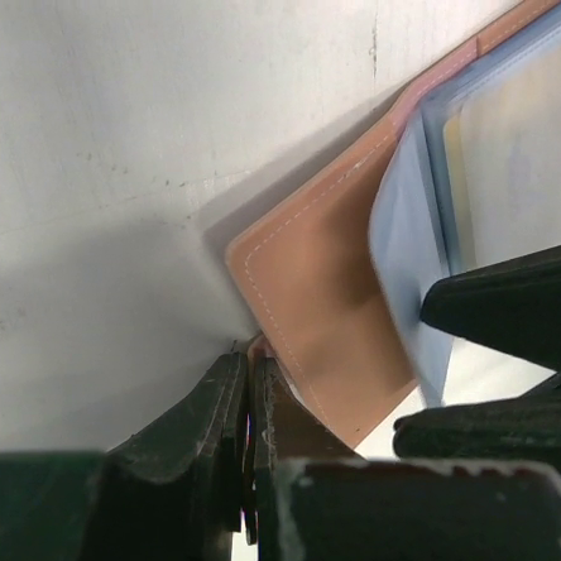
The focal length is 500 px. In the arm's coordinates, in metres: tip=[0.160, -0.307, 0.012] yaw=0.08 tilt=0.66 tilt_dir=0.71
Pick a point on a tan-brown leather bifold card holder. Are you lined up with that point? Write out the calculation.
Tan-brown leather bifold card holder: at (475, 173)
Where the gripper would land, going straight down: (240, 354)
Error right in the image: about 0.080 m
Error up in the image: about 0.048 m
Image right, in the arm's axes = (cos(yaw), sin(yaw)) = (cos(0.08), sin(0.08)) = (0.997, 0.080)
Image up, in the arm's axes = (-sin(yaw), cos(yaw)) = (-0.080, 0.997)
Move = error right * image right + error up * image up = 0.080 * (0.997, 0.080) + 0.048 * (-0.080, 0.997) = (0.076, 0.054) m
Target = tip + move = (0.160, -0.307) + (0.076, 0.054) = (0.236, -0.253) m
Distance to move = sqrt(0.076^2 + 0.054^2) = 0.093 m
Lined up (within 0.02 m)? 0.093 >= 0.02, so no
